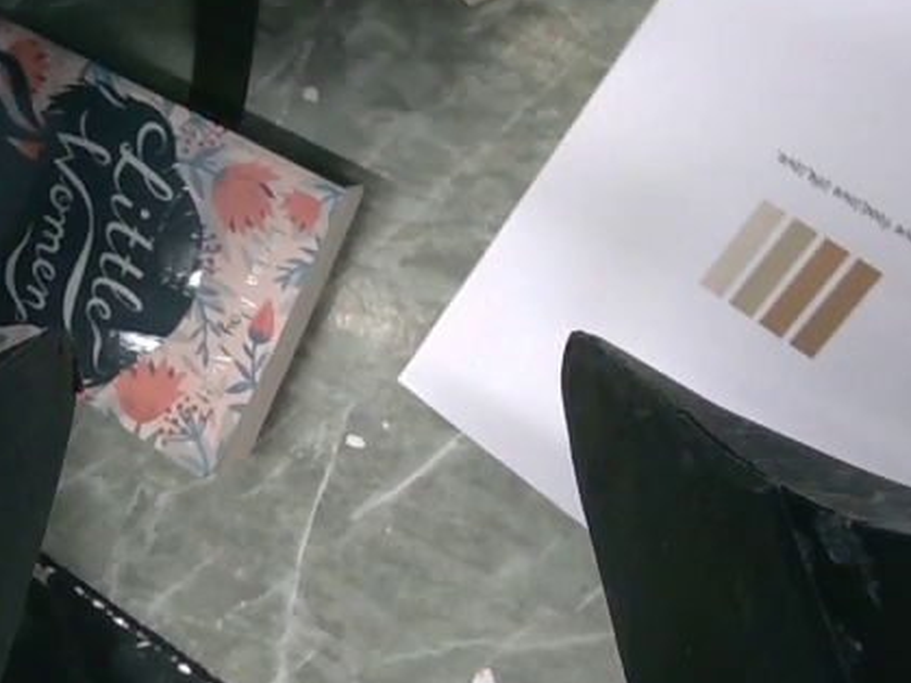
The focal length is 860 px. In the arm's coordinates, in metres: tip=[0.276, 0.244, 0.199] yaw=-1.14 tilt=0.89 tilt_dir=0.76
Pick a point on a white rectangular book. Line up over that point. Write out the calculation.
White rectangular book: at (779, 212)
Where the gripper would land: (498, 280)
Offset right in the image ≈ 0.084 m
Offset up in the image ≈ 0.023 m
Image right, in the arm's axes = (cos(yaw), sin(yaw)) = (cos(-1.14), sin(-1.14)) = (0.418, -0.909)
Image up, in the arm's axes = (-sin(yaw), cos(yaw)) = (0.909, 0.418)
Move = offset right * image right + offset up * image up = 0.084 * (0.418, -0.909) + 0.023 * (0.909, 0.418) = (0.056, -0.067) m
Goal = tip + move = (0.276, 0.244) + (0.056, -0.067) = (0.332, 0.177) m
Length of the move = sqrt(0.056^2 + (-0.067)^2) = 0.087 m
Lined up before moving (within 0.02 m)? 0.087 >= 0.02, so no
